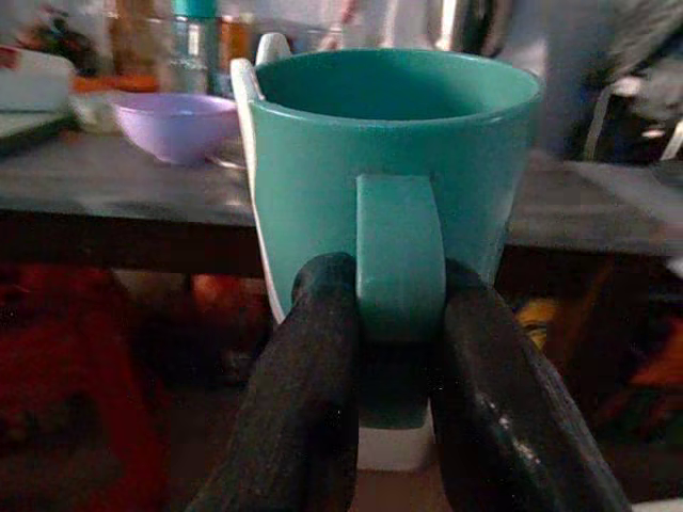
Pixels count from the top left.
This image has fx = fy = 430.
(1) Say which is more distant from the camera: the point at [503, 142] or the point at [88, 179].
Solution: The point at [88, 179] sits farther back.
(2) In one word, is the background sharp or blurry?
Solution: Blurry
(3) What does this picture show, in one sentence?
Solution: A gripper's two dark fingers are closed around the handle of a teal mug, with a cluttered counter behind it.
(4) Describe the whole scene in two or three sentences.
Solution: Two dark gripper fingers hold a teal mug by its handle, and a white object can be seen behind the mug's left edge. Behind it is a dark grey counter with a light purple bowl and various bottles and containers. The area under the counter is dim, with some red and orange items visible.
(5) Nearer to camera: the point at [486, 250], or the point at [491, 289]?
Solution: The point at [491, 289] is the nearer one.
(6) I need to know: is the teal ceramic mug at [397, 176] over 10 cm from the camera? Return a boolean.
Solution: false
